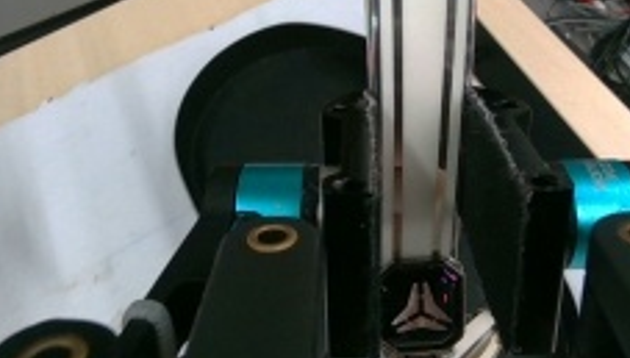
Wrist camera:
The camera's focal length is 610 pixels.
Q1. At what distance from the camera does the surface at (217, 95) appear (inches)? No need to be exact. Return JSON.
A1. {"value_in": 17}

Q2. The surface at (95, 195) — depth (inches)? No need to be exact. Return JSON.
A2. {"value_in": 16}

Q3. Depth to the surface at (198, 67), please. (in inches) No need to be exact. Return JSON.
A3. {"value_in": 17}

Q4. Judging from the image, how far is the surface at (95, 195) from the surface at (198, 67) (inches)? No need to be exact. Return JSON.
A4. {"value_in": 4}

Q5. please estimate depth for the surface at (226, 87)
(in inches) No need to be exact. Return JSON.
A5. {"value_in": 17}

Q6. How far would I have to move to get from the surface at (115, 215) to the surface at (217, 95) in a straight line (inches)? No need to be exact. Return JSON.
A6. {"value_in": 4}

